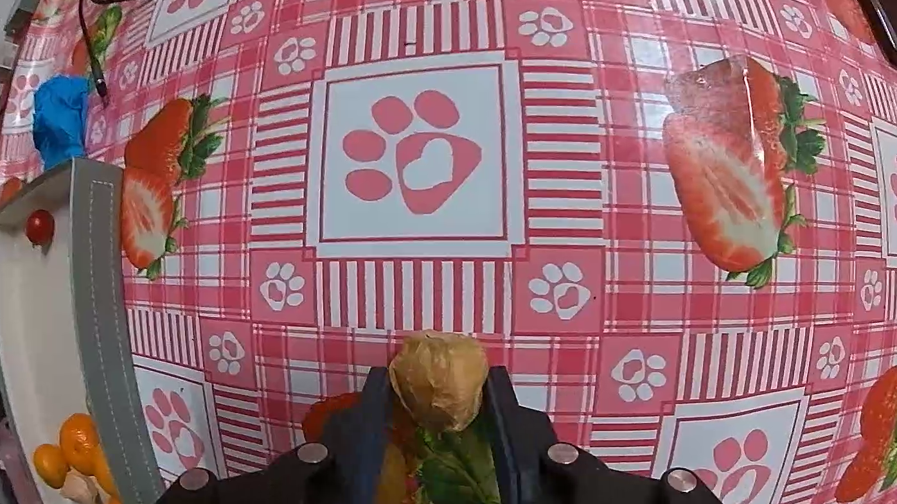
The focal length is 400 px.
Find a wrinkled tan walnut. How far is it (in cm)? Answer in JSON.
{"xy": [439, 372], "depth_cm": 10.7}
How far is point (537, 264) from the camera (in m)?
0.124
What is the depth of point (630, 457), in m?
0.119
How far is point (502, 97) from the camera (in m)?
0.124
